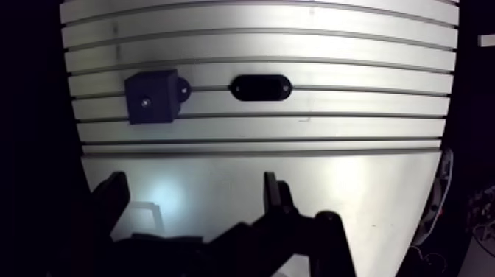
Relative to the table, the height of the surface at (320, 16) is 0.0 centimetres.
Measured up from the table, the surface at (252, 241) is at 41.0 centimetres.
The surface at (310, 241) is 39.3 centimetres above the table.
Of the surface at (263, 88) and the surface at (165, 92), the surface at (263, 88) is lower.
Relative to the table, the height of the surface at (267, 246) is 40.5 centimetres.
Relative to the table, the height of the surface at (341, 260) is 41.9 centimetres.
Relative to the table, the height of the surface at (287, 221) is 39.4 centimetres.
